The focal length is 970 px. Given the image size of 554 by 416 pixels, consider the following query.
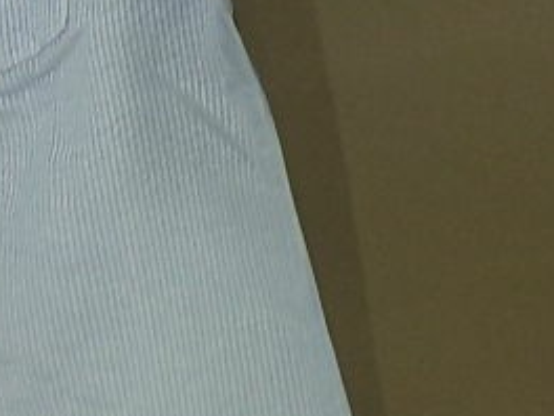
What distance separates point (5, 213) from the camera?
0.393m

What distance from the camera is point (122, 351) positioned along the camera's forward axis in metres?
0.375

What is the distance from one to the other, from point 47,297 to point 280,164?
4.11 inches

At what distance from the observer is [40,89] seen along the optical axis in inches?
15.33

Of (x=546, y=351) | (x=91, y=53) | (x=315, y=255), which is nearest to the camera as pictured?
(x=546, y=351)

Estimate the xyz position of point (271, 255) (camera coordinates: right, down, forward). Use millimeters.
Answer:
(-2, 17, 355)

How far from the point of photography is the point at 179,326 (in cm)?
36.7

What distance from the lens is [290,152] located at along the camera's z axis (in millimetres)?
358

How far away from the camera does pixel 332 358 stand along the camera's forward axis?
13.70 inches

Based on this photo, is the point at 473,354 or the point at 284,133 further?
the point at 284,133

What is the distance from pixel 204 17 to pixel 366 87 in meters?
0.066

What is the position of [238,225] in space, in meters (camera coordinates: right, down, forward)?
(-0.014, 0.006, 0.360)

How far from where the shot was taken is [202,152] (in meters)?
0.363

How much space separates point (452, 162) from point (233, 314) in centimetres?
9.6

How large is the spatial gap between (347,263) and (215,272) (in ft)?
0.162

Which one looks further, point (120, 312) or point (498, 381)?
point (120, 312)

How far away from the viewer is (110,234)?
0.376m

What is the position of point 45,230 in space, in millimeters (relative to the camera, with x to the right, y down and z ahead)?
(-88, 8, 385)

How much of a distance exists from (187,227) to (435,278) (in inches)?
3.70

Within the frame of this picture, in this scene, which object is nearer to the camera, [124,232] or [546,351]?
[546,351]

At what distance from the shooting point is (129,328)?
374 mm

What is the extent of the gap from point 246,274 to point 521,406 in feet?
0.350

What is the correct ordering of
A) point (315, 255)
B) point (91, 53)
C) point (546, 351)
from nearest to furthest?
point (546, 351), point (315, 255), point (91, 53)
